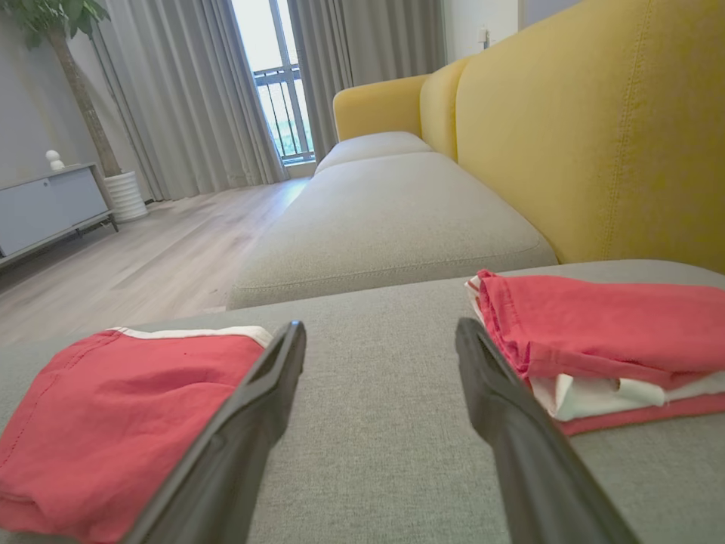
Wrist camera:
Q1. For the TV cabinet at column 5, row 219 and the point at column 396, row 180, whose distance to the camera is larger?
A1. the TV cabinet at column 5, row 219

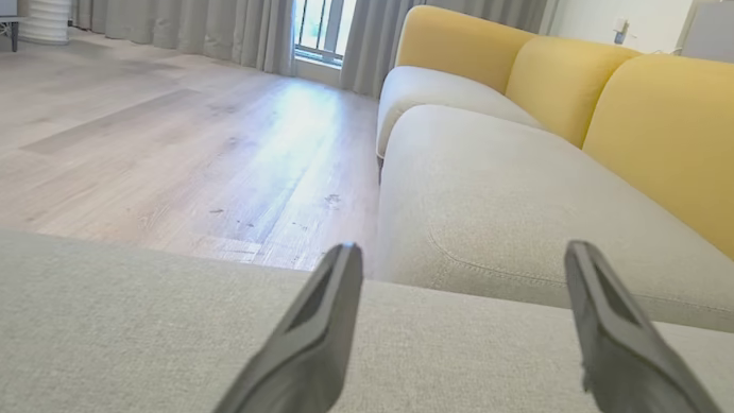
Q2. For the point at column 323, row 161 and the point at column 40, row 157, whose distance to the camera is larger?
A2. the point at column 323, row 161

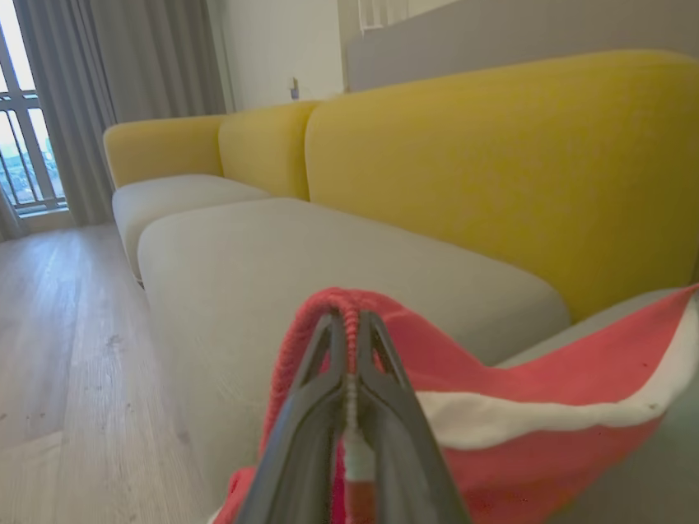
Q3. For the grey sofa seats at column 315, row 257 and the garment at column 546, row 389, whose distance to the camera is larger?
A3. the grey sofa seats

